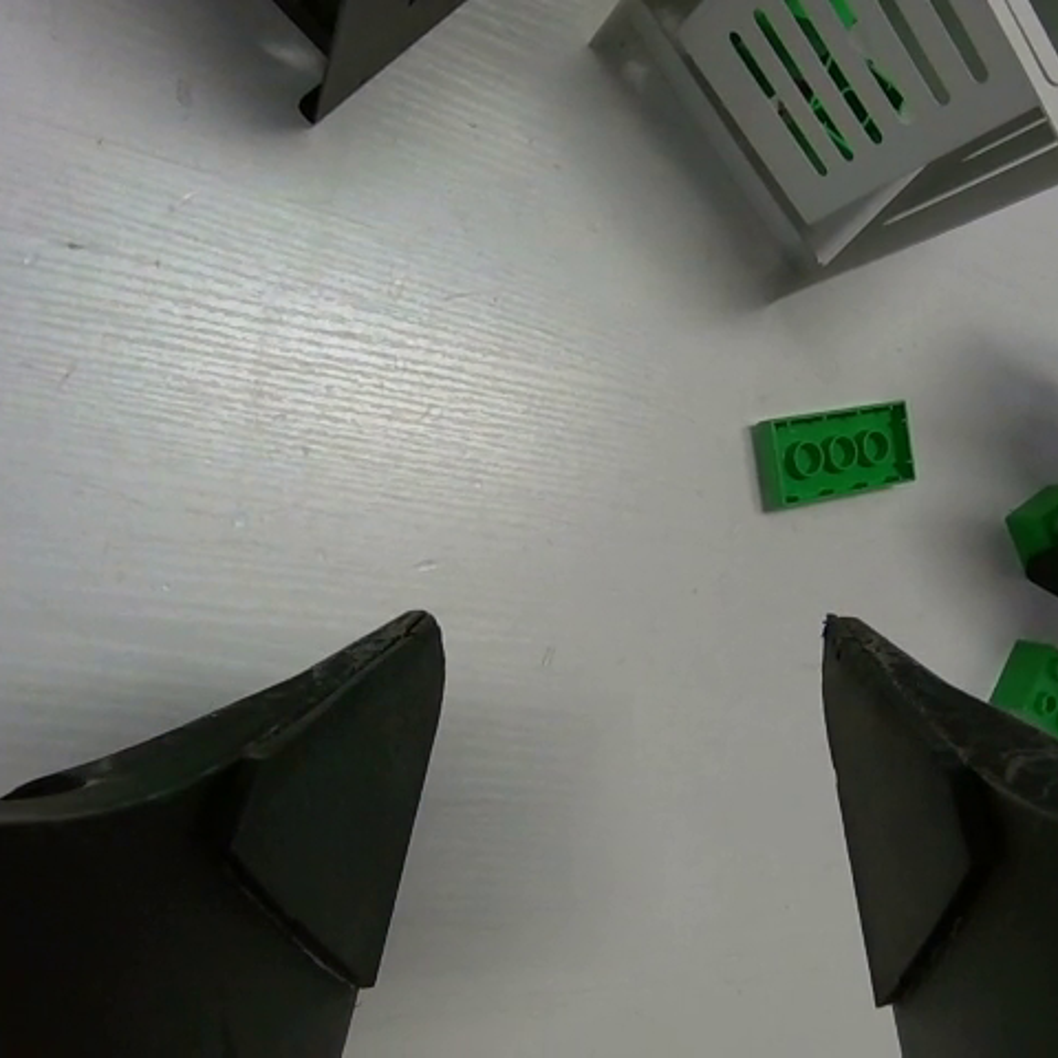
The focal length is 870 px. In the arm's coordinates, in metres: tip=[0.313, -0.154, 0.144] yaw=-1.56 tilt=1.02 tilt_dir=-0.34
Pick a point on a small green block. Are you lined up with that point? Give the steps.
Small green block: pixel (856, 450)
Going straight down, the gripper lands at: (432, 607)
Offset right in the image ~ 0.152 m
Offset up in the image ~ 0.057 m
Image right, in the arm's axes = (cos(yaw), sin(yaw)) = (cos(-1.56), sin(-1.56)) = (0.011, -1.000)
Image up, in the arm's axes = (-sin(yaw), cos(yaw)) = (1.000, 0.011)
Move = offset right * image right + offset up * image up = 0.152 * (0.011, -1.000) + 0.057 * (1.000, 0.011) = (0.059, -0.151) m
New position = tip + move = (0.313, -0.154) + (0.059, -0.151) = (0.372, -0.305) m
Length of the move = sqrt(0.059**2 + (-0.151)**2) = 0.162 m
Lined up (within 0.02 m)? 0.162 >= 0.02, so no
